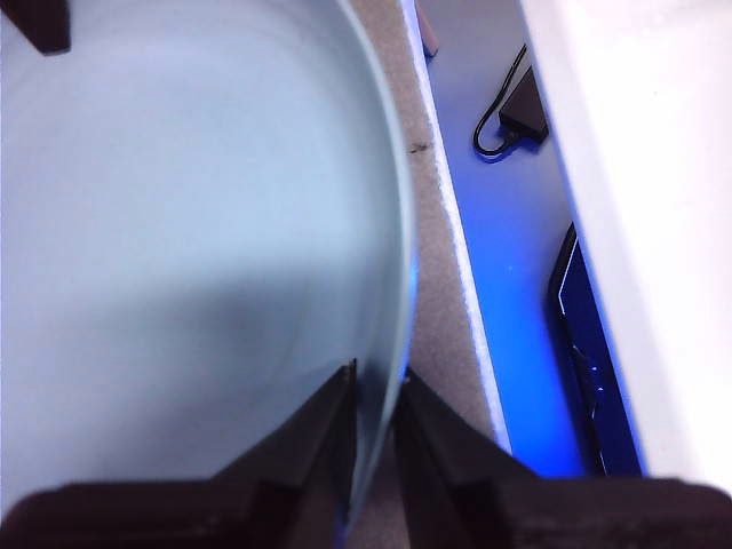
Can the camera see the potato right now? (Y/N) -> N
Looking at this photo, what's the depth of the surface at (190,236), in millimetres? -> 182mm
